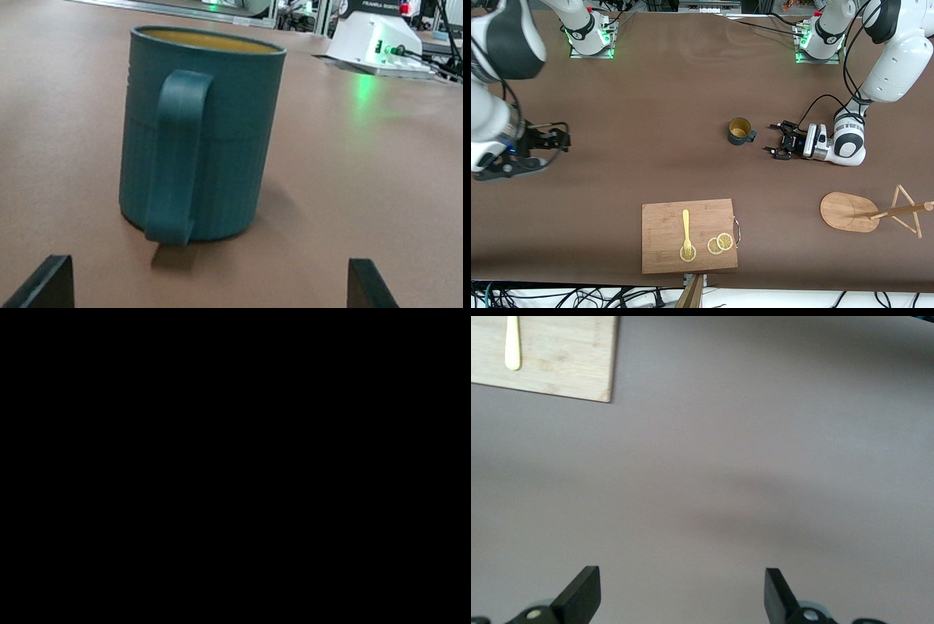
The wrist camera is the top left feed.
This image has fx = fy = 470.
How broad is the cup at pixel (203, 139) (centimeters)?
8 centimeters
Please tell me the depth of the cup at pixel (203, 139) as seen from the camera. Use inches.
9 inches
